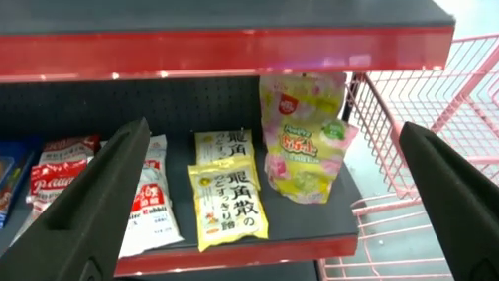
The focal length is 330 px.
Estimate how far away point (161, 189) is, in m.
0.593
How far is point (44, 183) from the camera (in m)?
0.618
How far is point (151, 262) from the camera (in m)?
0.553
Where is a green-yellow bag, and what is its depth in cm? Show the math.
Pixel: (308, 135)
Edge pixels: (264, 141), (355, 135)
Size in pixels = √((355 − 264)² + (141 − 135)²) = 91 px
Real size ≈ 16.3 cm
Distance = focal length × real size ÷ size in pixels = 330 × 16.3 ÷ 91 = 59.1 cm
